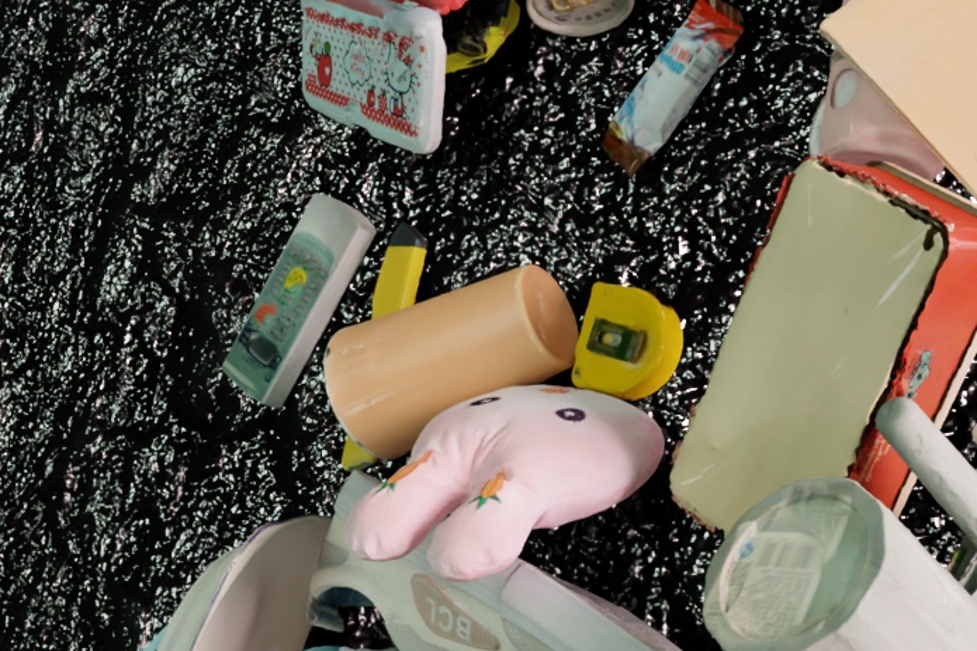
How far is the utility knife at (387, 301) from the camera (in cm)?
76.9
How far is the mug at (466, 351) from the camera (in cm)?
69.7
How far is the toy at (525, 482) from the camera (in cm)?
60.8
